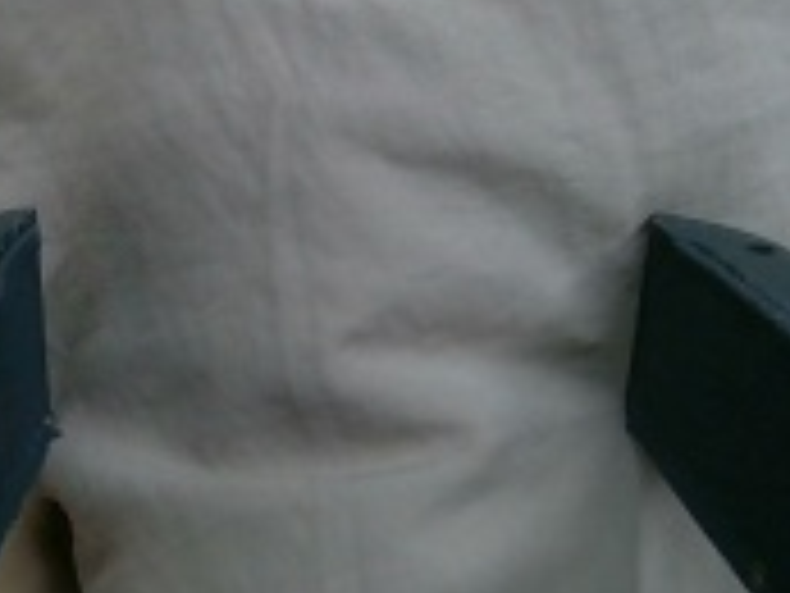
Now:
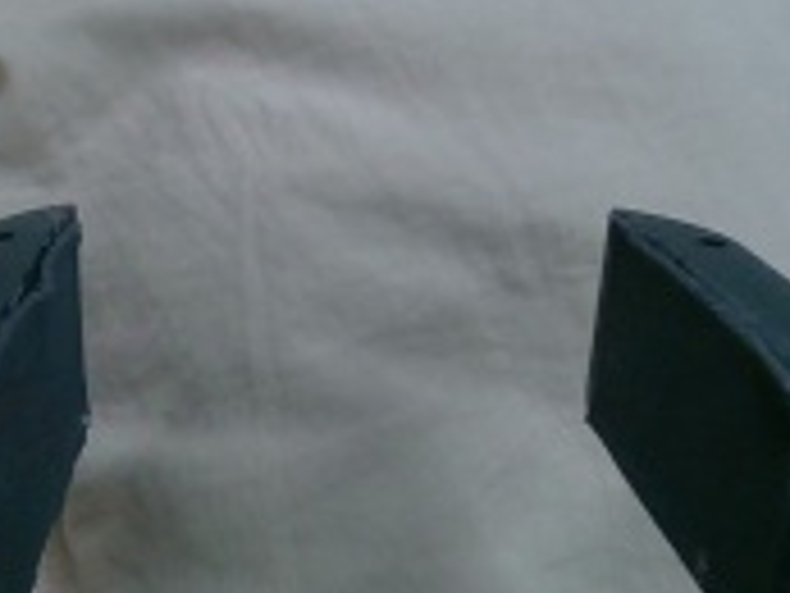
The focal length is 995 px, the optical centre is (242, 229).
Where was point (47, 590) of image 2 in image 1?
out of view
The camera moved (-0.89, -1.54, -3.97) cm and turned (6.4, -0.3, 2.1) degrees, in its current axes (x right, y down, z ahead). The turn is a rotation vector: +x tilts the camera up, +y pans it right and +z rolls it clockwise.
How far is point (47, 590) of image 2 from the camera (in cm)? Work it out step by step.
Match in image 1: out of view, so can't triangulate
Estimated depth ≈ 14.8 cm
